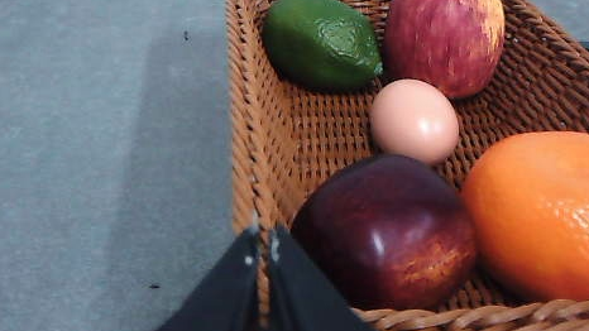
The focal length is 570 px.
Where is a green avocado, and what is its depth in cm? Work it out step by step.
Location: (324, 39)
Opposite edges: (264, 18), (382, 72)
Span in pixels = sqrt((382 - 264)**2 + (72 - 18)**2) = 130 px
Real span ~ 8.2 cm
Depth = focal length * real span / span in pixels = 570 * 8.2 / 130 = 36.0 cm
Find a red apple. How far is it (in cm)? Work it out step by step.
Location: (444, 37)
Opposite edges: (383, 38), (503, 45)
Span in pixels = sqrt((503 - 383)**2 + (45 - 38)**2) = 120 px
Real span ~ 6.9 cm
Depth = focal length * real span / span in pixels = 570 * 6.9 / 120 = 32.8 cm
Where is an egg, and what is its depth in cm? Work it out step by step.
Location: (415, 121)
Opposite edges: (371, 107), (457, 132)
Span in pixels = sqrt((457 - 371)**2 + (132 - 107)**2) = 90 px
Real span ~ 4.7 cm
Depth = focal length * real span / span in pixels = 570 * 4.7 / 90 = 29.8 cm
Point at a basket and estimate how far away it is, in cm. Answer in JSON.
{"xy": [259, 120], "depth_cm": 25.3}
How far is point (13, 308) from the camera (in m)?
0.246
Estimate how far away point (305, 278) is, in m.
0.101
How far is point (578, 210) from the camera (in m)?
0.204
